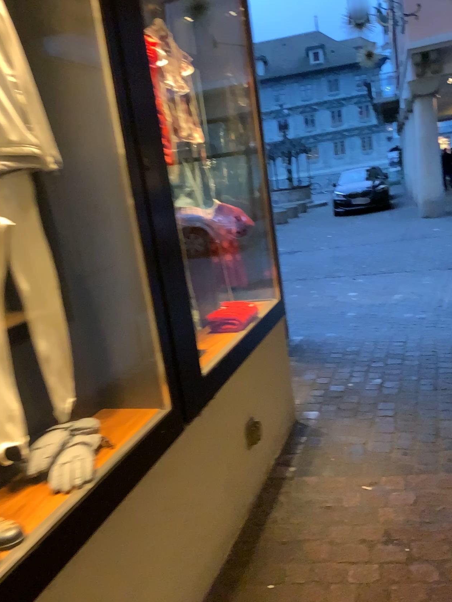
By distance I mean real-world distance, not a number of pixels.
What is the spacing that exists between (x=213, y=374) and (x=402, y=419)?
138 centimetres

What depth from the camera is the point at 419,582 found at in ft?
5.82

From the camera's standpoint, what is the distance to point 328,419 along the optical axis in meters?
3.06

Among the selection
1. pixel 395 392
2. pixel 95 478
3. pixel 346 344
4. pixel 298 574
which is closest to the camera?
pixel 95 478

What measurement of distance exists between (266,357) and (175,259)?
3.00 ft

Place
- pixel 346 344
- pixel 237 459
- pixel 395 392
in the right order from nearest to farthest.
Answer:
1. pixel 237 459
2. pixel 395 392
3. pixel 346 344

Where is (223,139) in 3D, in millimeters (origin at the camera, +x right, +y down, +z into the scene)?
(-15, -1145, 3985)

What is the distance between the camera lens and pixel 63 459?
1376mm

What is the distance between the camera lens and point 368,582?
1809 millimetres

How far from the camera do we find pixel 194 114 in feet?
8.23

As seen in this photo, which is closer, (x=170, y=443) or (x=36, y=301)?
(x=36, y=301)

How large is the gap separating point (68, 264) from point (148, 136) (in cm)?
46

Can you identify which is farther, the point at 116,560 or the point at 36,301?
the point at 36,301

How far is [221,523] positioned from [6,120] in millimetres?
1479

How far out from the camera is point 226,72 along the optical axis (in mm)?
3882

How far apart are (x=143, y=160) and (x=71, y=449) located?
847 millimetres

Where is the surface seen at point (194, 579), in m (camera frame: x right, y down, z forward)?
(-0.10, 0.87, 1.77)

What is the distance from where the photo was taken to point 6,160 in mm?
1366

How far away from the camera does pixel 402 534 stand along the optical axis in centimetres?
201

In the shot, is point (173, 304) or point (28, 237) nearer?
point (28, 237)

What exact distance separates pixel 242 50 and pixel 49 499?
3.67 m

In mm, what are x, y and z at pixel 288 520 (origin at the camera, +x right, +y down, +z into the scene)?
(241, 855, 2198)

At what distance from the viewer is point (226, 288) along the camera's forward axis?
2.92m
